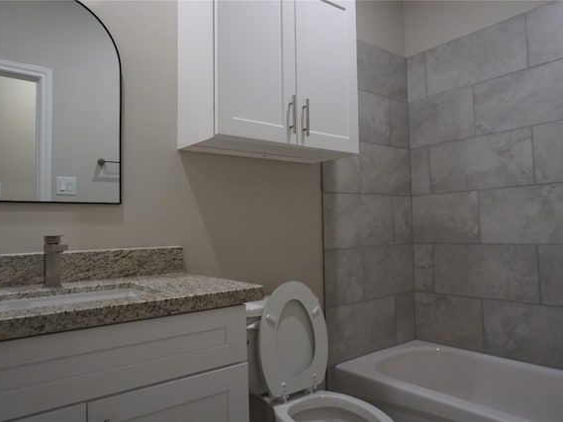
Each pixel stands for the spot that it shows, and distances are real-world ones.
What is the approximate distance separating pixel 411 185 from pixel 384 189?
278 millimetres

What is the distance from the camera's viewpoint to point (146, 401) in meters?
1.03

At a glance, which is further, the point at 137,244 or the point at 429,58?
the point at 429,58

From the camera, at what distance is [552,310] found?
207 cm

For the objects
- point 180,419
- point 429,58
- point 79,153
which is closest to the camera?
point 180,419

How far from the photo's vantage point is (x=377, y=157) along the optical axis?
2.53 m

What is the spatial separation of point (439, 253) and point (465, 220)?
260 mm

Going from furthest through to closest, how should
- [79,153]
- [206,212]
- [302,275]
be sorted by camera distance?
[302,275], [206,212], [79,153]

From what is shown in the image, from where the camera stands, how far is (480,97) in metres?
2.39

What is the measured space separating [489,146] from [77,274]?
7.13ft

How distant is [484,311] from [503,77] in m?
1.31

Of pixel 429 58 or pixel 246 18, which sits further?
pixel 429 58

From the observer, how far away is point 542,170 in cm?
212

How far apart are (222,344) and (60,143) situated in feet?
3.02

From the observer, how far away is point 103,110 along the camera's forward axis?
1542mm

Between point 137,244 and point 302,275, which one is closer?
point 137,244

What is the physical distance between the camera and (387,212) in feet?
8.39

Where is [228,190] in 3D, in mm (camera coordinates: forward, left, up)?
(1874, 244, 95)

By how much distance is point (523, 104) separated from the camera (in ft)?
7.21

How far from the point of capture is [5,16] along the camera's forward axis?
1.37 meters

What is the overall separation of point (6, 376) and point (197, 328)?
43cm

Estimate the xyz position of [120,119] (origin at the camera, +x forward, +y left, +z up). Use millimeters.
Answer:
(1576, 619, 353)

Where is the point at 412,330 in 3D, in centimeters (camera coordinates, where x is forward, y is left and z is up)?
(264, -83, -76)
